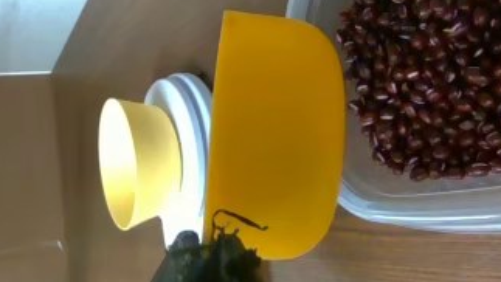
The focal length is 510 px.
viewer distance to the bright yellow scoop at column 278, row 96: 120 mm
